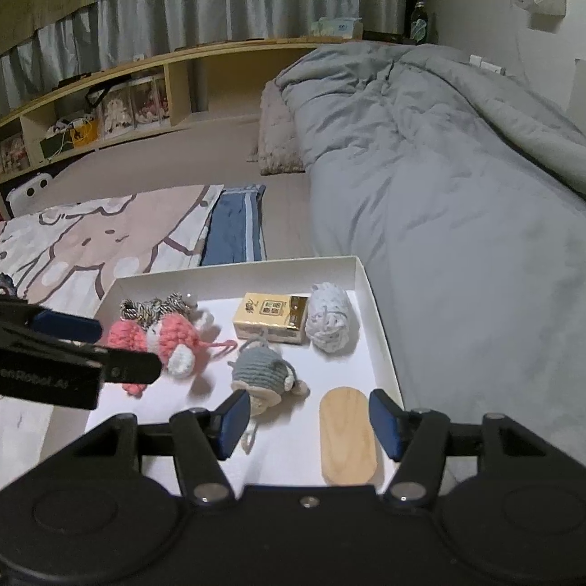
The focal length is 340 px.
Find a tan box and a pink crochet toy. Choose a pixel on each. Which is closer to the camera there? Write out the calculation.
Tan box: pixel (276, 316), depth ~ 35.2 cm
Pink crochet toy: pixel (173, 338), depth ~ 30.5 cm
Depths: 30.5 < 35.2
Answer: pink crochet toy
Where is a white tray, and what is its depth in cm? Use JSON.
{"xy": [286, 450], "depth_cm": 27.3}
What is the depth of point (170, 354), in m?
0.30
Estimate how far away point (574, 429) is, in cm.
14.4
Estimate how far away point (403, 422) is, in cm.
9.7
